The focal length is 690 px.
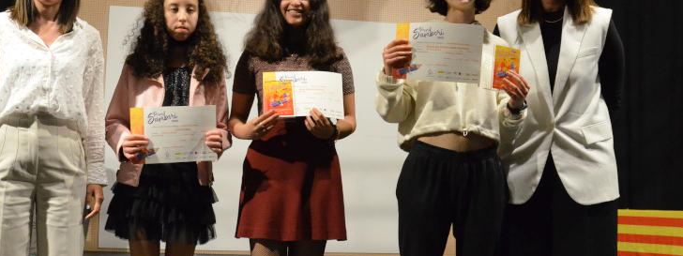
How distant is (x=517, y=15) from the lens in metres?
2.08

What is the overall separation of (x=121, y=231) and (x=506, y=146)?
3.96 ft

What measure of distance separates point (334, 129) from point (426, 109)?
0.29 metres

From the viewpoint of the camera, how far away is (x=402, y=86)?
2054 mm

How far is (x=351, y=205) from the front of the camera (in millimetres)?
7444

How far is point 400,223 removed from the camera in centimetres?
211

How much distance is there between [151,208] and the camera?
214 cm

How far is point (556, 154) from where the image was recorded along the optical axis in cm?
190

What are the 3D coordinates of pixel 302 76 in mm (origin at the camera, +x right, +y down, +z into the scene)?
(-116, -154, 2066)

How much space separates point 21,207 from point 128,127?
1.59 feet

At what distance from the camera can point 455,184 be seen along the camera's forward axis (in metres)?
1.98

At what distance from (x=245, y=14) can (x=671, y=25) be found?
4.29 metres

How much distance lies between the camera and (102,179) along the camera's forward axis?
2044 millimetres

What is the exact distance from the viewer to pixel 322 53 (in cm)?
220

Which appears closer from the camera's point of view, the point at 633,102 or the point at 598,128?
the point at 598,128

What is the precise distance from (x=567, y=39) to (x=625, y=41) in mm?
5942

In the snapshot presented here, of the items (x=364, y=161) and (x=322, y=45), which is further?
(x=364, y=161)

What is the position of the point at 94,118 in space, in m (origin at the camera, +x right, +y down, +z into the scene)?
(-0.73, -0.03, 2.03)

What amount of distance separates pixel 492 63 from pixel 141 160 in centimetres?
110

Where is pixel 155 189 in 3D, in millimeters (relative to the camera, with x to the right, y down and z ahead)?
(-594, 197, 2185)

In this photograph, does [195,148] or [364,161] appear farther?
[364,161]
